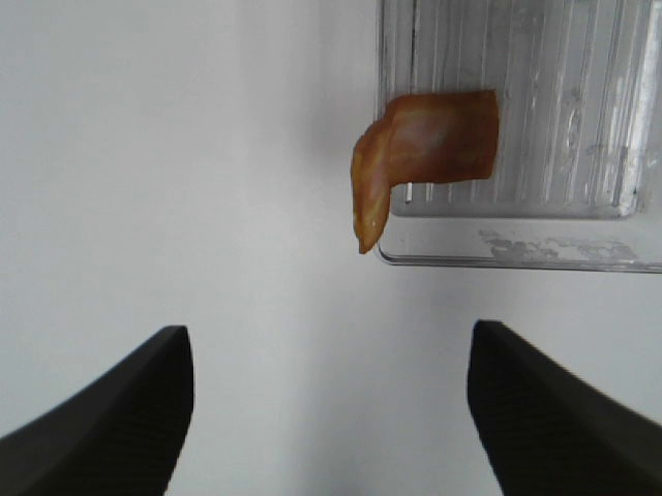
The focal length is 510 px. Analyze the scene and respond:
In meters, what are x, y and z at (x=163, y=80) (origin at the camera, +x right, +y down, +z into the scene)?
(-0.080, -0.070, 0.248)

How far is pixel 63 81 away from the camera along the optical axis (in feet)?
0.825

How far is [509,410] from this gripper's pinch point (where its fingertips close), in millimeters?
41

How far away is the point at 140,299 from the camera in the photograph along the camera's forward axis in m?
0.284

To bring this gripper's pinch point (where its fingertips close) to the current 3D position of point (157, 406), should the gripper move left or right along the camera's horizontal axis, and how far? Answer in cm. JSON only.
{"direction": "left", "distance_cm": 3.3}

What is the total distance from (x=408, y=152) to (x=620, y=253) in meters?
0.119

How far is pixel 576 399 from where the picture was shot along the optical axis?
0.084 m

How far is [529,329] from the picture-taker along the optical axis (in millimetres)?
271

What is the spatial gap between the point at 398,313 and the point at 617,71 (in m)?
0.154

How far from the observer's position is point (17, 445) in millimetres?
71

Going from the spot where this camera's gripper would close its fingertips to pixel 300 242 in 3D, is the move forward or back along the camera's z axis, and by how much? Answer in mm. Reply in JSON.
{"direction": "forward", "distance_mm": 146}

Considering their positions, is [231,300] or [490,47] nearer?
[490,47]

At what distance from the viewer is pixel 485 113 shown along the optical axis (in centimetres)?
23.6

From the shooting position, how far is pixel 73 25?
244mm

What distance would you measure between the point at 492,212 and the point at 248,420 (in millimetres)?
183

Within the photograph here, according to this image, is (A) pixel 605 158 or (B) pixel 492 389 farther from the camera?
(A) pixel 605 158

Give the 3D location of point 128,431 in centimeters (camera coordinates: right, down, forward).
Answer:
(-3.3, 3.4, 8.6)

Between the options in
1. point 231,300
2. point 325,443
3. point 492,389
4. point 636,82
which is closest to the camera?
point 492,389

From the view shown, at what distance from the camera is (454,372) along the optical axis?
0.282 metres

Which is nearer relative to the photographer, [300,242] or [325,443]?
[300,242]

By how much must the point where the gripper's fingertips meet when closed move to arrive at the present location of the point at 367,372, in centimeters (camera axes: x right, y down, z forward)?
(2.2, 5.1, 16.5)

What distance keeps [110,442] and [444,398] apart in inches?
9.41

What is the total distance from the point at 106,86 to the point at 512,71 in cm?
19.3

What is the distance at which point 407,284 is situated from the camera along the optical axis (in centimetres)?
26.9

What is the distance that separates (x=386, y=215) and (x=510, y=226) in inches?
3.30

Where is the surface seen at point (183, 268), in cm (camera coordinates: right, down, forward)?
(-7.9, 2.3, 27.6)

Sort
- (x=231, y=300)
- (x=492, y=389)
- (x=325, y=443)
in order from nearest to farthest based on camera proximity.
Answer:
(x=492, y=389), (x=231, y=300), (x=325, y=443)
